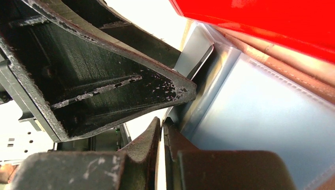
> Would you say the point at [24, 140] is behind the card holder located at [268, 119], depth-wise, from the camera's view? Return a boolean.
True
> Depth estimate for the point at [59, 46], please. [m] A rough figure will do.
Around 0.08m.
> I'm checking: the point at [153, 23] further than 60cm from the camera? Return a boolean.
False
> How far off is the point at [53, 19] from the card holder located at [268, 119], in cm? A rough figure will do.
Roughly 10cm.
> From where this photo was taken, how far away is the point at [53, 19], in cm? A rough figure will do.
Roughly 7cm from the viewpoint.
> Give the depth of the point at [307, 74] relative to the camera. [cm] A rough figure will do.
7cm, roughly.
